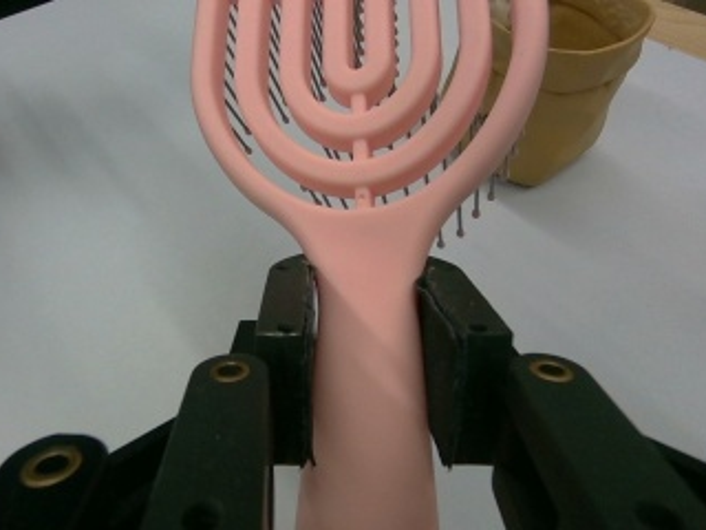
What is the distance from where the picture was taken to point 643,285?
0.736 feet

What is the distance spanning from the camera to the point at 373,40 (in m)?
0.088

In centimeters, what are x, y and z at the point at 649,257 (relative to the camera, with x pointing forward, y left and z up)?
(23.3, -13.8, 0.4)

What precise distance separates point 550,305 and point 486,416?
0.532 ft

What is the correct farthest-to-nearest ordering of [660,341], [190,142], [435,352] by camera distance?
[190,142] → [660,341] → [435,352]

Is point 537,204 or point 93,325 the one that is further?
point 537,204

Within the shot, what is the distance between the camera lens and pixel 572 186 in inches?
10.27

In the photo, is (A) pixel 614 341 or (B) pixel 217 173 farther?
(B) pixel 217 173

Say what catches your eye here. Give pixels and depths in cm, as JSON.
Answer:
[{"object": "pink vented hairbrush", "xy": [365, 133], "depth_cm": 8.5}, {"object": "small tan pot", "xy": [568, 91], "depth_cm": 21.3}]

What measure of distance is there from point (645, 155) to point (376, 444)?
265 mm

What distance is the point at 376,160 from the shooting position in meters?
0.084

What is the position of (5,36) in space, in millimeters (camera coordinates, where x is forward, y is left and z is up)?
(372, 287, 189)

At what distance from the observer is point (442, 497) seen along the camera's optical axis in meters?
0.174

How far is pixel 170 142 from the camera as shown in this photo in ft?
0.954

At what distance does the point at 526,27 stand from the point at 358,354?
5.9 cm

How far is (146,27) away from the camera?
374 millimetres

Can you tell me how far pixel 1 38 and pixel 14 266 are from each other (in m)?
0.256

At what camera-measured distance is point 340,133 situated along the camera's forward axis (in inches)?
3.38
